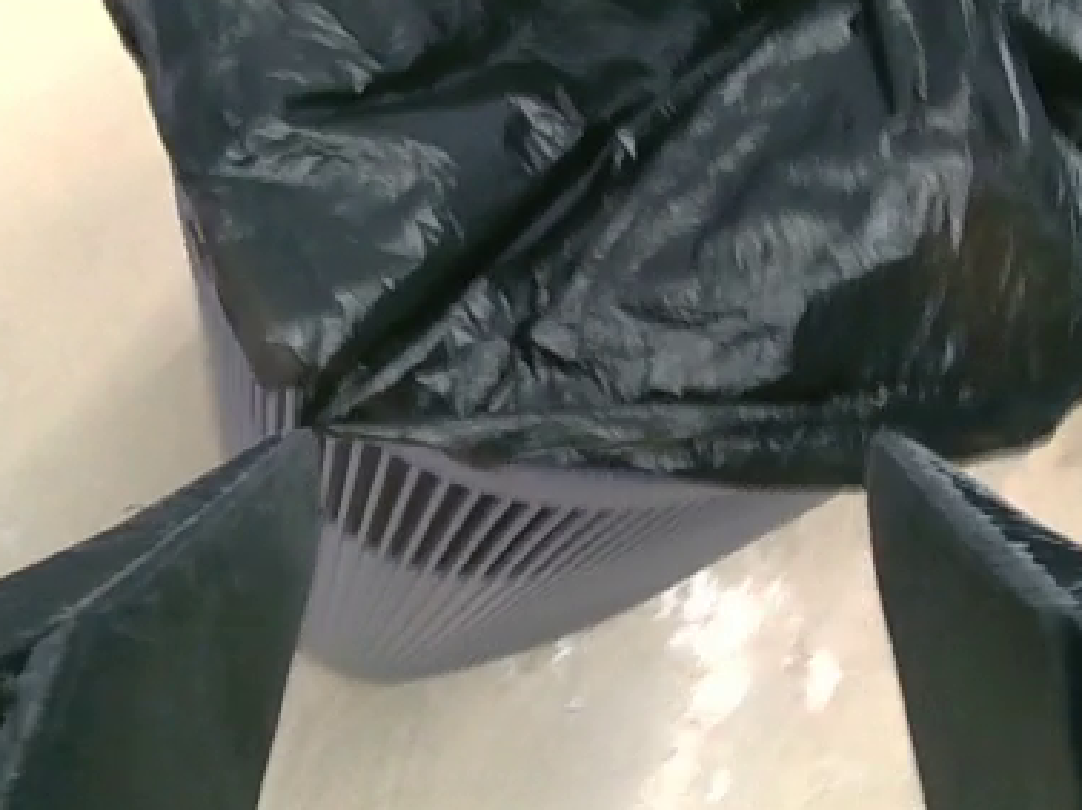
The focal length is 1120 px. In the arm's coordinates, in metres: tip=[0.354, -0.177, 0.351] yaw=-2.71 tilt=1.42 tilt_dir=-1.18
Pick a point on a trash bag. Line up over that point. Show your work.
Trash bag: pixel (636, 30)
Going straight down, the gripper lands at: (368, 806)
Offset right in the picture: about 0.018 m
Offset up in the picture: about 0.122 m
Picture right, in the arm's axes = (cos(yaw), sin(yaw)) = (cos(-2.71), sin(-2.71)) = (-0.908, -0.418)
Picture up, in the arm's axes = (-sin(yaw), cos(yaw)) = (0.418, -0.908)
Move = offset right * picture right + offset up * picture up = 0.018 * (-0.908, -0.418) + 0.122 * (0.418, -0.908) = (0.035, -0.118) m
New position = tip + move = (0.354, -0.177) + (0.035, -0.118) = (0.389, -0.295) m
Length of the move = sqrt(0.035^2 + (-0.118)^2) = 0.123 m
Already lined up (within 0.02 m)? 0.123 >= 0.02, so no
